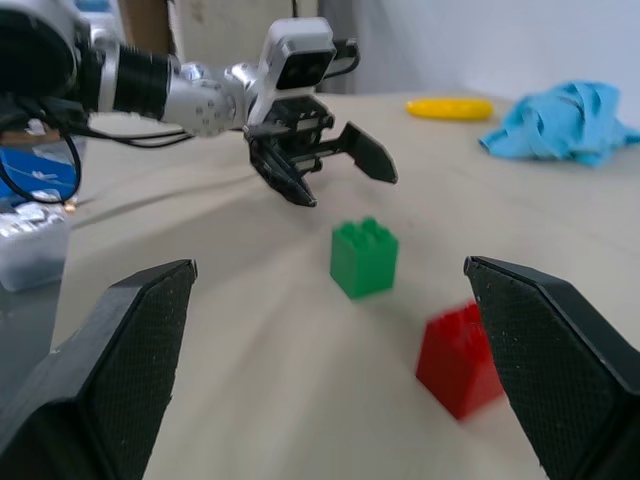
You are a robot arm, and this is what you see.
Question: For the log: distance between the point at (230, 121) and the point at (517, 388)? Measure in mm. Format: JSON
Answer: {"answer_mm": 339}

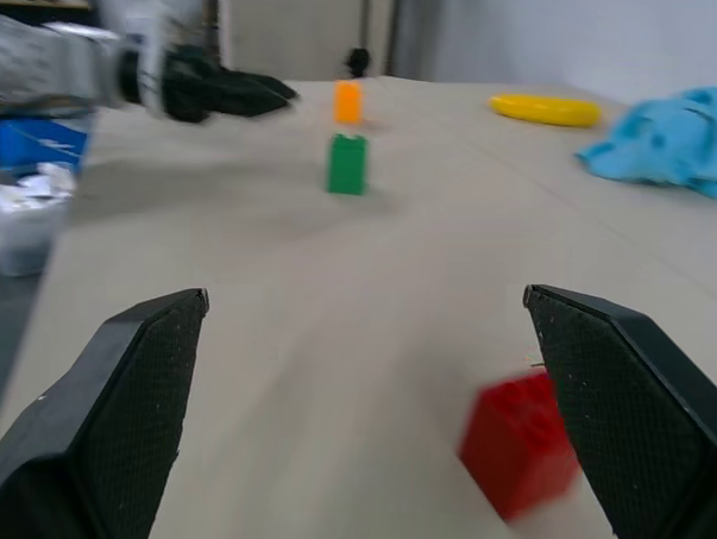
Question: For the log: distance between the point at (702, 478) and the point at (148, 20)? Measure in mm. Format: JSON
Answer: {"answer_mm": 415}

